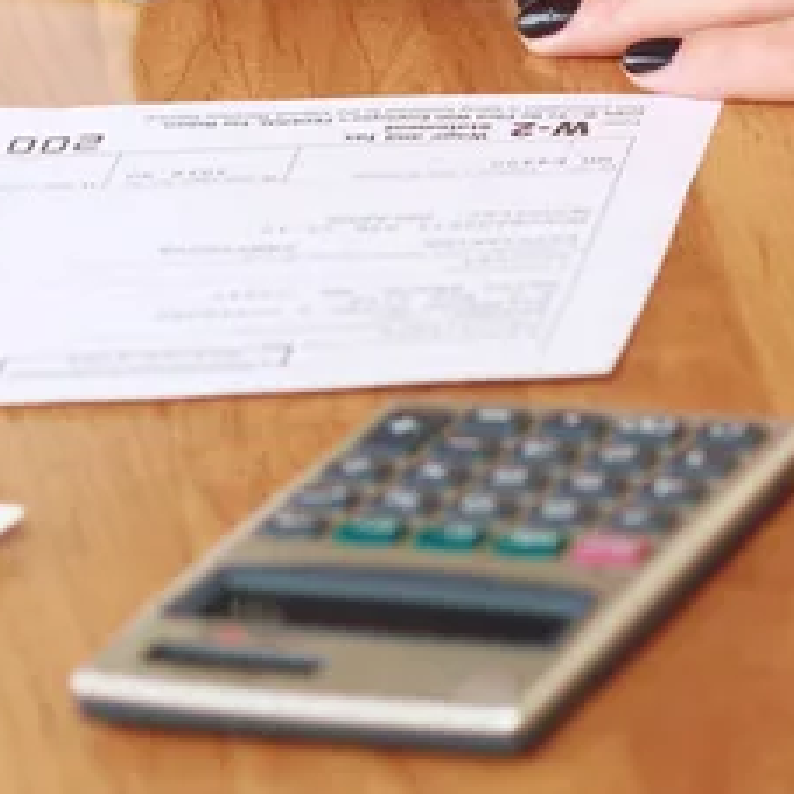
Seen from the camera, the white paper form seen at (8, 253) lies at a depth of 34.5 in.
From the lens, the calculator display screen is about 28.5 in away.
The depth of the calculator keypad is 29.7 in.
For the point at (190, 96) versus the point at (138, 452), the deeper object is the point at (190, 96).
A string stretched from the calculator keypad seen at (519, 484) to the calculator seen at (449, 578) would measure 1.3 in.
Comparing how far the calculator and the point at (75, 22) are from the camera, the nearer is the calculator.
